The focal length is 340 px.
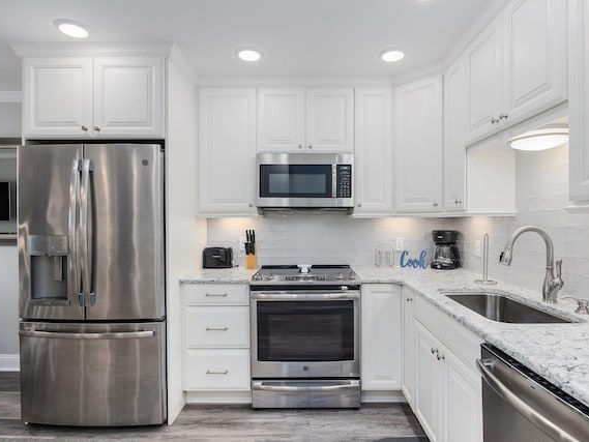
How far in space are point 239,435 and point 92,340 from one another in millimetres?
1117

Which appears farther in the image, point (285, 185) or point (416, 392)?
point (285, 185)

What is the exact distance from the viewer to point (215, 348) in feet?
8.10

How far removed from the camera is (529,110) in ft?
4.78

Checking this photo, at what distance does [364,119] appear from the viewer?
9.05 ft

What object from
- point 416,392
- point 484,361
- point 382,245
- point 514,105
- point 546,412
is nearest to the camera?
point 546,412

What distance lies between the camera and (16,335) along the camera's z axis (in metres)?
3.15

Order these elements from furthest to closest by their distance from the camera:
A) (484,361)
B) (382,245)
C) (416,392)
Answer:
(382,245) > (416,392) > (484,361)

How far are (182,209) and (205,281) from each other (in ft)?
1.80

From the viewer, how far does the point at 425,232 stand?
9.95ft

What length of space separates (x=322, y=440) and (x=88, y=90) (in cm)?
272

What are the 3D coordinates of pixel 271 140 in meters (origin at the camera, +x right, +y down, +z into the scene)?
(-0.18, -0.66, 2.77)

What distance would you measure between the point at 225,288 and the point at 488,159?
1996 millimetres

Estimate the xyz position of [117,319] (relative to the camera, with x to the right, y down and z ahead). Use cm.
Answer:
(-113, 63, 220)

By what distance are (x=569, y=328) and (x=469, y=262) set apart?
1461 mm

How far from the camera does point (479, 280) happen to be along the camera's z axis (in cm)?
228

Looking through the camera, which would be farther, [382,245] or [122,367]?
[382,245]

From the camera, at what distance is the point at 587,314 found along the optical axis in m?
1.43

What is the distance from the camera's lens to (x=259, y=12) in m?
1.91

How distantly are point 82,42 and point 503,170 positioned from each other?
9.39 feet

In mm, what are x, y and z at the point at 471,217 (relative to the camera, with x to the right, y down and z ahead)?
(1443, -26, 2695)

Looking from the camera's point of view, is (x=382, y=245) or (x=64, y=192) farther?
(x=382, y=245)

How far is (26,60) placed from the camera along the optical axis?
2.30 m
